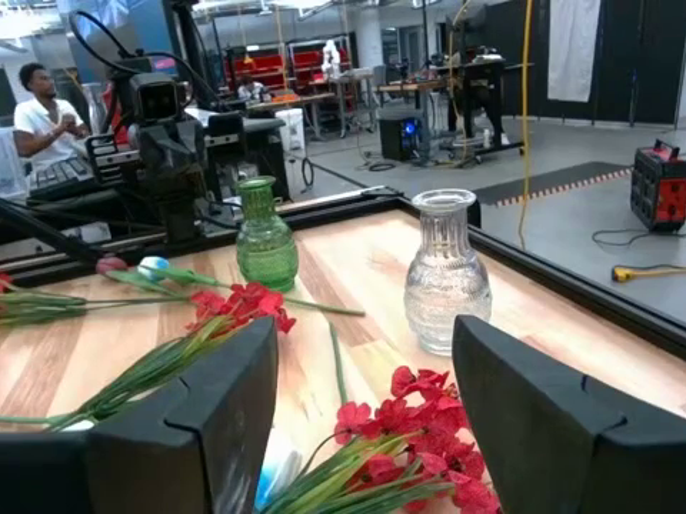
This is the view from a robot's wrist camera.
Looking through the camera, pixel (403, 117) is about eighteen feet away.
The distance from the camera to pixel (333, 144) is twenty-one feet.
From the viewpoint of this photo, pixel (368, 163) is nineteen feet away.
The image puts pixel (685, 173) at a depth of nine feet.
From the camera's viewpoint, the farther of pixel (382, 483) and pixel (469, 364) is pixel (382, 483).
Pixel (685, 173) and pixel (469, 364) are eleven feet apart.
